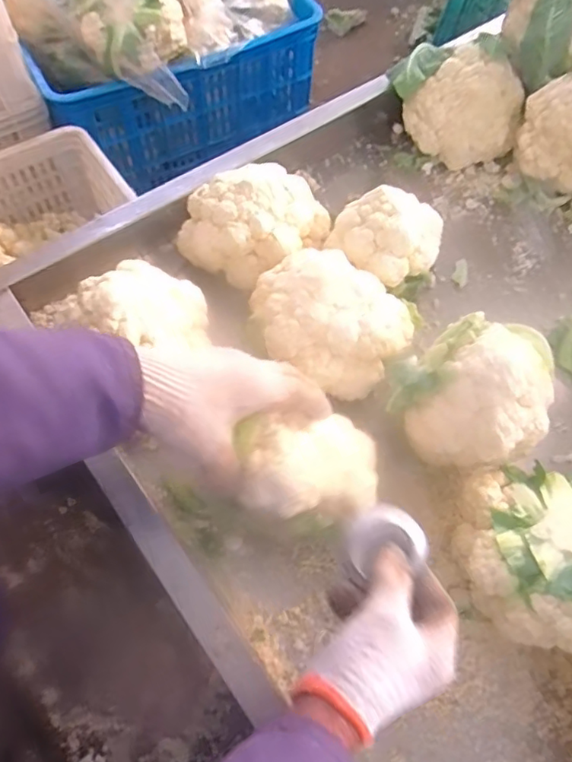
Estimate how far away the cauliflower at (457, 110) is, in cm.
75.9
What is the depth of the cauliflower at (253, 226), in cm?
64.9
